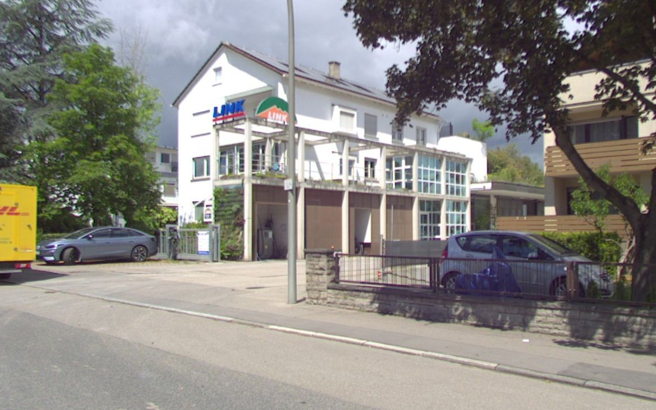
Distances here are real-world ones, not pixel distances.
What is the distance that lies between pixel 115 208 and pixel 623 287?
76.9 feet

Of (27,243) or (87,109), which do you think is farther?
(87,109)

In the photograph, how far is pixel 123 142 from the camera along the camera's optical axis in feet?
93.7

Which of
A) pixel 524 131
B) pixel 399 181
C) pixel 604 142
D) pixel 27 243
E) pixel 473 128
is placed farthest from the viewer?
pixel 473 128

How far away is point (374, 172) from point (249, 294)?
2437cm

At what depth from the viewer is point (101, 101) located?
26099 millimetres

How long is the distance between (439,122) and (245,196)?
828 inches

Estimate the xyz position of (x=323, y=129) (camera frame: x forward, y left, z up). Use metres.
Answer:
(33.88, 0.25, 4.35)

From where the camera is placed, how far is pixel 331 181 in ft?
112

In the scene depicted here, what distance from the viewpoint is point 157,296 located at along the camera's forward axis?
13.8 metres

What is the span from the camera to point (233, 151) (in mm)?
33401

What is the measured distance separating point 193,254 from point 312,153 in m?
9.38

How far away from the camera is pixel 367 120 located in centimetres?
3704

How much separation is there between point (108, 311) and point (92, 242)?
45.1 feet

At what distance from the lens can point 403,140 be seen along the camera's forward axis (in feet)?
131

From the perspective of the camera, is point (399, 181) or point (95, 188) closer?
point (95, 188)

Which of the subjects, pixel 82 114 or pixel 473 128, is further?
pixel 473 128

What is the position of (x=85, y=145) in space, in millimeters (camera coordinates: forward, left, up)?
(27562, 11382, 2707)

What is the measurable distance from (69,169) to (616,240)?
22963 mm

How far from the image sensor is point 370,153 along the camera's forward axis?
3711 cm

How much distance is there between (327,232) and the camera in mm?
30198

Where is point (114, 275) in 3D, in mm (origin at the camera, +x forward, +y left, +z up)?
(19839, 7260, -2331)

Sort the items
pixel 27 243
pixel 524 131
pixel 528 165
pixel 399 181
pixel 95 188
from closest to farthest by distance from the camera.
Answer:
pixel 524 131, pixel 27 243, pixel 95 188, pixel 399 181, pixel 528 165
